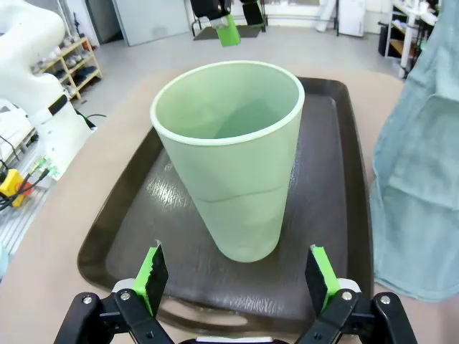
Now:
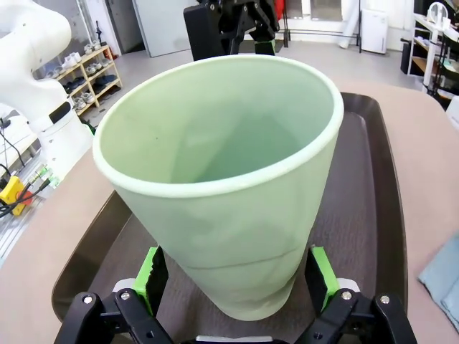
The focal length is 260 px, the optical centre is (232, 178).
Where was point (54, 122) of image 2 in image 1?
[53, 114]
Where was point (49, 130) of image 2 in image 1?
[48, 122]
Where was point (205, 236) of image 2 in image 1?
[229, 169]
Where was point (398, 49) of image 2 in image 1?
[375, 32]
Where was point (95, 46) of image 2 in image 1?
[74, 39]
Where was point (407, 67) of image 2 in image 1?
[385, 49]
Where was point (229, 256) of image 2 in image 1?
[241, 185]
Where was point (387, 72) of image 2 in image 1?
[365, 55]
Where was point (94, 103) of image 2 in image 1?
[75, 95]
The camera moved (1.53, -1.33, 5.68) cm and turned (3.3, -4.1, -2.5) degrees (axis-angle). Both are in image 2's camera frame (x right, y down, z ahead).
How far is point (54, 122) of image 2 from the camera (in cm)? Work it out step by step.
Match in image 1: (53, 114)
Lens distortion: too large to triangulate
Depth ~ 45.0 cm
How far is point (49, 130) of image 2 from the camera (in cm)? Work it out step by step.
Match in image 1: (48, 122)
Lens distortion: too large to triangulate
Depth ~ 45.2 cm
